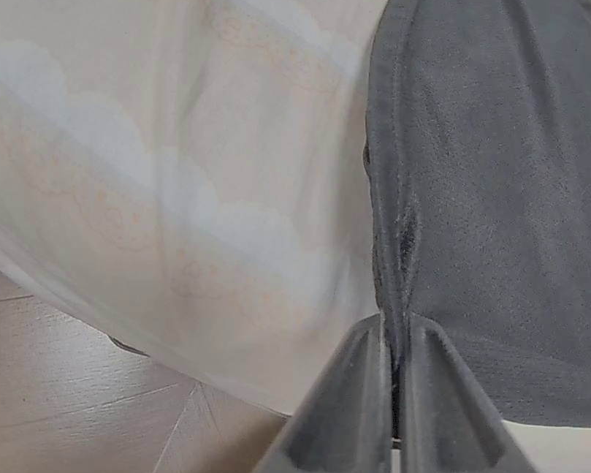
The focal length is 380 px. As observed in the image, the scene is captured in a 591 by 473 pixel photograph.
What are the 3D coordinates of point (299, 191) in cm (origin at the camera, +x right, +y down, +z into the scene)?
(0.1, -1.4, 12.3)

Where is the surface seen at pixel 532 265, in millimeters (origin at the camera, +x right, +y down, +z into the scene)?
(100, 17, 147)

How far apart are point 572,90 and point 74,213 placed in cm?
27.7

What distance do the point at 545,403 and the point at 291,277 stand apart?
120 millimetres

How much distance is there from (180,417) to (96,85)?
1.609ft

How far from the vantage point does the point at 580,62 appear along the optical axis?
21.5 centimetres

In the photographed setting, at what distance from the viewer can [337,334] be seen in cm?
13.2

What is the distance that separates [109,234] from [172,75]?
0.051m

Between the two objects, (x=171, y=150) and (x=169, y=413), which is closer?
(x=171, y=150)

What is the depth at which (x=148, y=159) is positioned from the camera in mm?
110

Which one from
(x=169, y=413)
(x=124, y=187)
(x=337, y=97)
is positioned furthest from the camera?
(x=169, y=413)

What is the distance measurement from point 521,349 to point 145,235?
14.1 cm

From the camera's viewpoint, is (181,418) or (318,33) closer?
(318,33)

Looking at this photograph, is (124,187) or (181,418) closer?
(124,187)

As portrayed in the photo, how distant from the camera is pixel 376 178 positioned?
0.123 meters

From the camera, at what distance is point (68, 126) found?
105 mm

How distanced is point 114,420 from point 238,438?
160 millimetres

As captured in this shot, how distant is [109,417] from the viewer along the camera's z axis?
0.469 m

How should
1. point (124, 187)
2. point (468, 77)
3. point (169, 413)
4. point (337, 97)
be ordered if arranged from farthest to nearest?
point (169, 413) > point (468, 77) > point (337, 97) > point (124, 187)

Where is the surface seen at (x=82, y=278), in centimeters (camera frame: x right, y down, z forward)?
(-6.8, 1.6, 12.2)

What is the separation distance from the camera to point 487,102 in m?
0.157

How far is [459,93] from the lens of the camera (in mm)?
151

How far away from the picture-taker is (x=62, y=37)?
0.102 m
